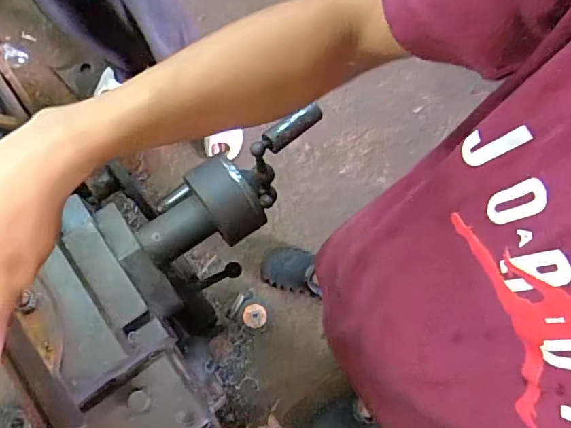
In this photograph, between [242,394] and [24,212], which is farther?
[242,394]

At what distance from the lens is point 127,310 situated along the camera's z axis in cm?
54.4

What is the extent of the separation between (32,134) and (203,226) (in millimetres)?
331

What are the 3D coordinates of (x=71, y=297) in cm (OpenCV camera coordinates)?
(-22.0, 8.6, 50.3)

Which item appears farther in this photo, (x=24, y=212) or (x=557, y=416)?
(x=557, y=416)

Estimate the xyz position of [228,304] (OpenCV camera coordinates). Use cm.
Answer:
(-16.4, 25.9, 140.1)

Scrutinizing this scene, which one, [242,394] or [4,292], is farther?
[242,394]

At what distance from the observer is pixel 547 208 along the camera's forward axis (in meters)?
0.276

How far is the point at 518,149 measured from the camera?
292mm

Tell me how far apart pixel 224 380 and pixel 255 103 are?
1.146 meters

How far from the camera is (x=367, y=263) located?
0.526 m

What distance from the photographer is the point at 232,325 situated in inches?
54.73

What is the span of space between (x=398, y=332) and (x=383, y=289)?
1.75 inches

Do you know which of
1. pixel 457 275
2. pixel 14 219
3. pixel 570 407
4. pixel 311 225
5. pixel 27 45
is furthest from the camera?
pixel 27 45

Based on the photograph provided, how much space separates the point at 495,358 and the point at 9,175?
34.1cm

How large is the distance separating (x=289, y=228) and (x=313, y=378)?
434 mm

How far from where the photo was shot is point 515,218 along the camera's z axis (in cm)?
30.3

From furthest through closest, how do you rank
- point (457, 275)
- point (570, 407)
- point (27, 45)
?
point (27, 45), point (457, 275), point (570, 407)

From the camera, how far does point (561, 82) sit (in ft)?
0.830

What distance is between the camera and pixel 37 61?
1682 millimetres

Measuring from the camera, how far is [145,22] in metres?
1.195

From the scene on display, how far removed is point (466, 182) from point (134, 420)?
431 mm

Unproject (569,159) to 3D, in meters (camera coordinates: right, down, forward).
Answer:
(0.150, -0.028, 0.258)
